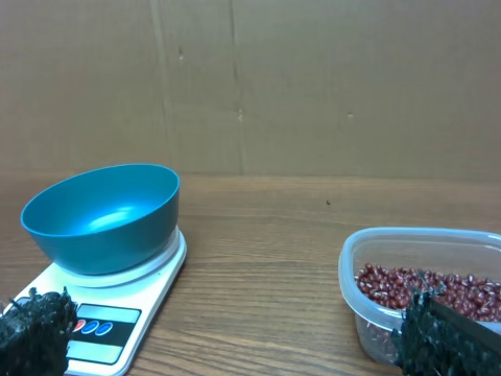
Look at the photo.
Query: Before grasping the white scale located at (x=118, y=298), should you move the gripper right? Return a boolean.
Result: False
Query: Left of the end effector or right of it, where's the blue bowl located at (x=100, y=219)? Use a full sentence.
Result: The side of the gripper that the blue bowl located at (x=100, y=219) is on is the left.
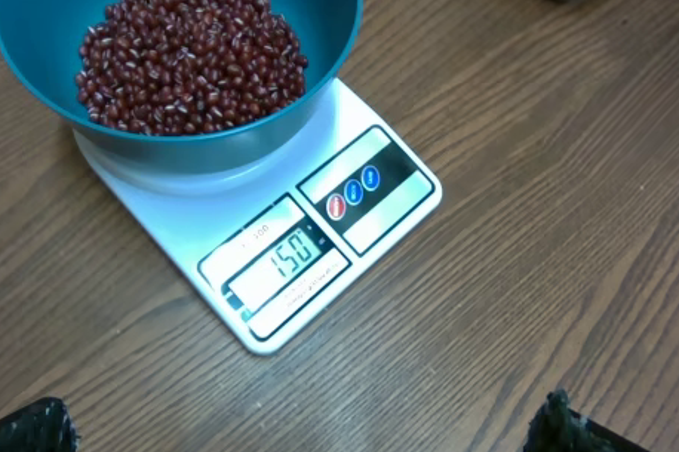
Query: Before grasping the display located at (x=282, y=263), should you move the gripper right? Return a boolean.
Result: False
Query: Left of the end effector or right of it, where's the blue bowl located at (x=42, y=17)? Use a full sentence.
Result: The side of the gripper that the blue bowl located at (x=42, y=17) is on is the left.
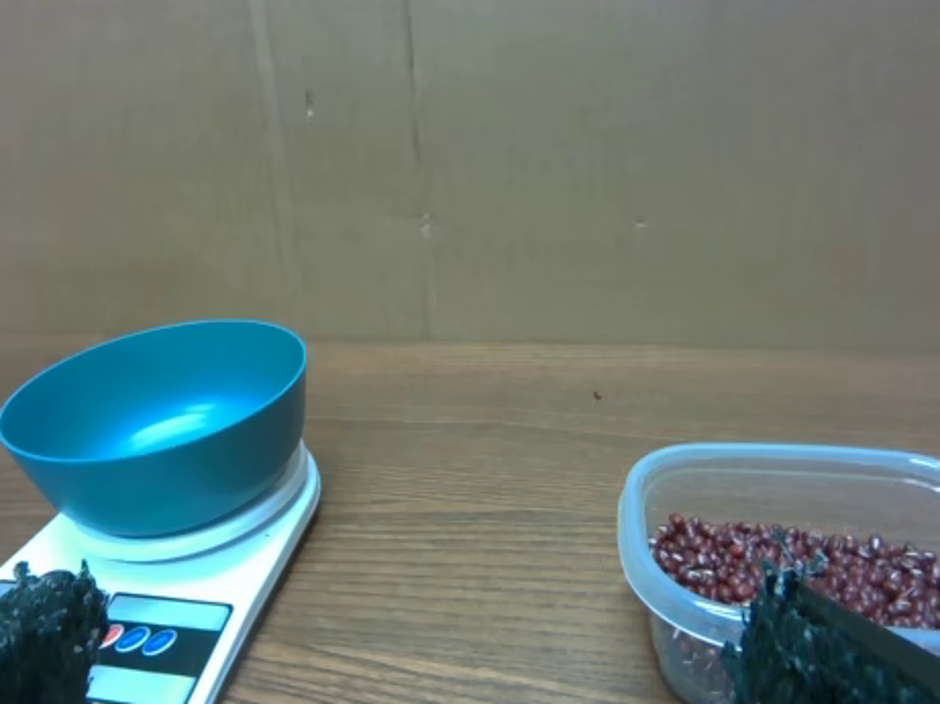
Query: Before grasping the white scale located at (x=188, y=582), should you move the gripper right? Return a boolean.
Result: False
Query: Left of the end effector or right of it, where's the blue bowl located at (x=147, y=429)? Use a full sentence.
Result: The side of the gripper that the blue bowl located at (x=147, y=429) is on is the left.
